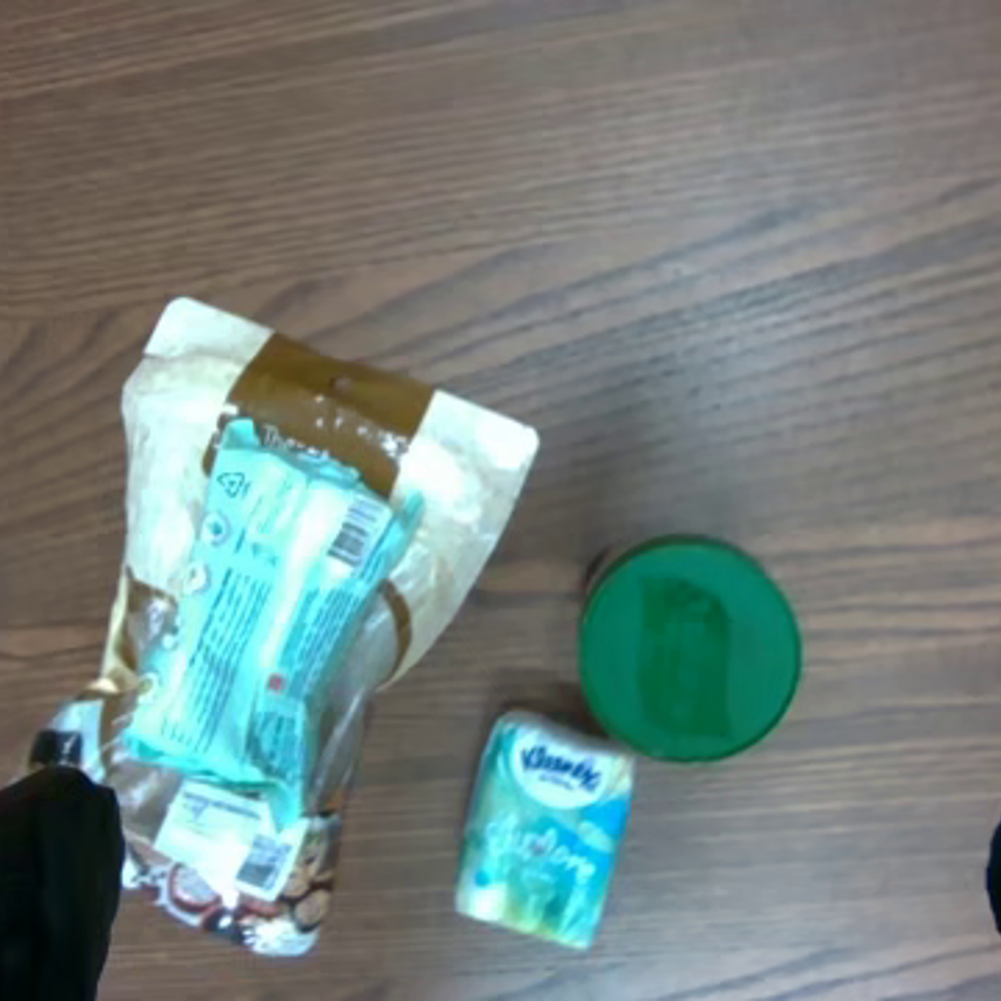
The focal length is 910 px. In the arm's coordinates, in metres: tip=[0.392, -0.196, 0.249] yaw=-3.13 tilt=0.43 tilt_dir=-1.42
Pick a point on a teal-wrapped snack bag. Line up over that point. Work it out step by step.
Teal-wrapped snack bag: at (557, 779)
Spot straight below the gripper: (578, 601)
Offset right in the image ≈ -0.009 m
Offset up in the image ≈ -0.073 m
Image right, in the arm's axes = (cos(yaw), sin(yaw)) = (cos(-3.13), sin(-3.13)) = (-1.000, -0.012)
Image up, in the arm's axes = (-sin(yaw), cos(yaw)) = (0.012, -1.000)
Move = offset right × image right + offset up × image up = -0.009 × (-1.000, -0.012) + (-0.073) × (0.012, -1.000) = (0.008, 0.073) m
Goal = tip + move = (0.392, -0.196) + (0.008, 0.073) = (0.400, -0.123) m
Distance to move = √(0.008² + 0.073²) = 0.073 m
Lined up to begin with (within 0.02 m)? 0.073 ≥ 0.02, so no
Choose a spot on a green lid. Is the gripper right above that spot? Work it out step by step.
Green lid: at (688, 627)
Spot straight below the gripper: (578, 601)
Offset right in the image ≈ 0.032 m
Offset up in the image ≈ -0.007 m
Image right, in the arm's axes = (cos(yaw), sin(yaw)) = (cos(-3.13), sin(-3.13)) = (-1.000, -0.012)
Image up, in the arm's axes = (-sin(yaw), cos(yaw)) = (0.012, -1.000)
Move = offset right × image right + offset up × image up = 0.032 × (-1.000, -0.012) + (-0.007) × (0.012, -1.000) = (-0.032, 0.007) m
Goal = tip + move = (0.392, -0.196) + (-0.032, 0.007) = (0.360, -0.189) m
Distance to move = √((-0.032)² + 0.007²) = 0.033 m
Lined up (within 0.02 m)? 0.033 ≥ 0.02, so no
